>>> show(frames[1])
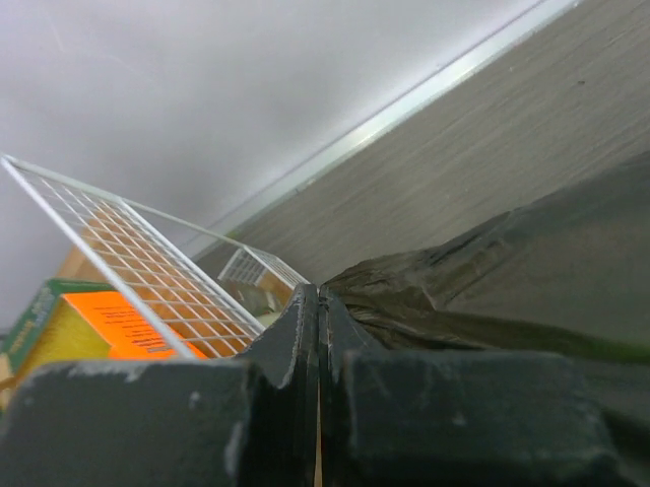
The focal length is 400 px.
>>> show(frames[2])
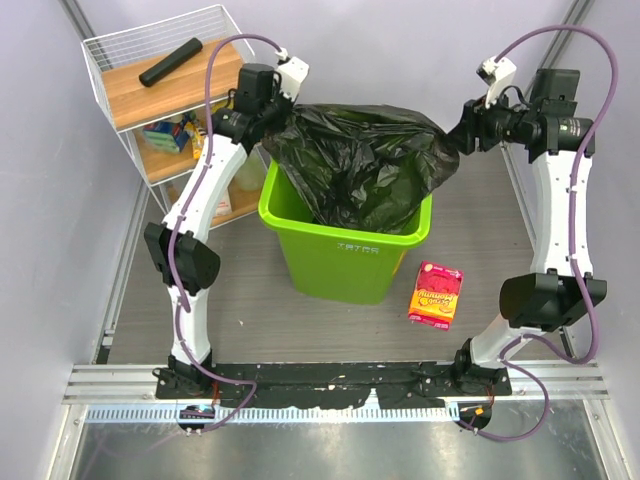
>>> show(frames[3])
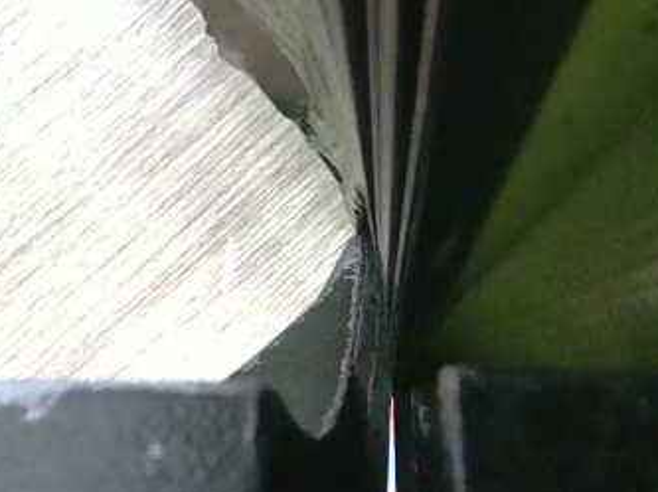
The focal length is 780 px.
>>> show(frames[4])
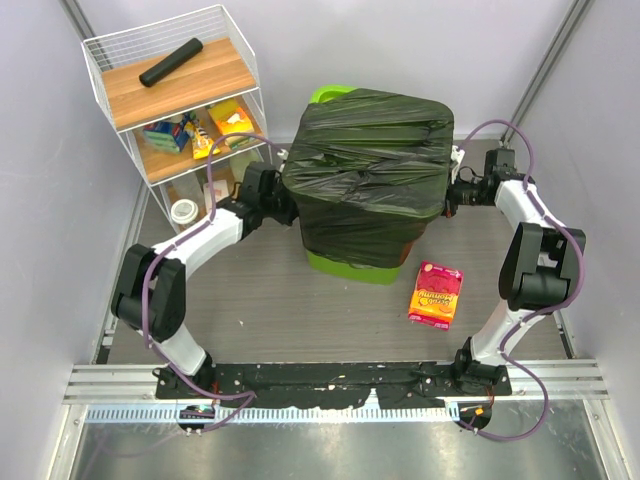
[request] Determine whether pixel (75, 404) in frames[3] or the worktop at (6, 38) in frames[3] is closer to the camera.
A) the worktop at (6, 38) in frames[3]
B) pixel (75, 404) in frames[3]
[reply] B
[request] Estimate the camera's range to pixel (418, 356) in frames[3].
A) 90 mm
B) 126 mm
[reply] A
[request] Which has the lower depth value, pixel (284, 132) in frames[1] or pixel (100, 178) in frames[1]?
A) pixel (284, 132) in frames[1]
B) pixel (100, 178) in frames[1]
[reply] B
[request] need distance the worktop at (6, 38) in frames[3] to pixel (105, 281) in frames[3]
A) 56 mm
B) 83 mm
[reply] B
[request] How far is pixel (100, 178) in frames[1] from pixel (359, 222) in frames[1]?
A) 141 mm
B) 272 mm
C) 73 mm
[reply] B
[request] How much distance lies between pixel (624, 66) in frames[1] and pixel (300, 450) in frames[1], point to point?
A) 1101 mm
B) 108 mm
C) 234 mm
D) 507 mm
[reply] D
